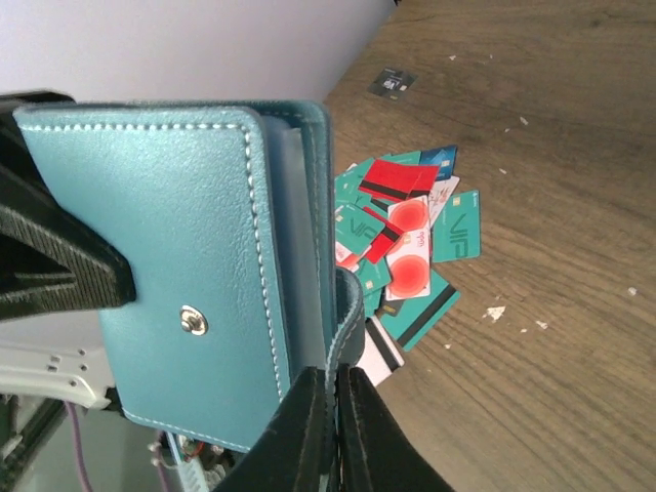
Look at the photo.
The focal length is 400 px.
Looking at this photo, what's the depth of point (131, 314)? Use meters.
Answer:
0.116 m
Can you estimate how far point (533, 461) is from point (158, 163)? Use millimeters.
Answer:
367 mm
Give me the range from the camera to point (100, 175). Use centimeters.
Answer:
9.4 cm
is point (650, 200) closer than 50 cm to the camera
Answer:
yes
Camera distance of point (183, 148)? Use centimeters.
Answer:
8.2 cm
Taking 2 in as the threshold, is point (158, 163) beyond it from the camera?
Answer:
yes
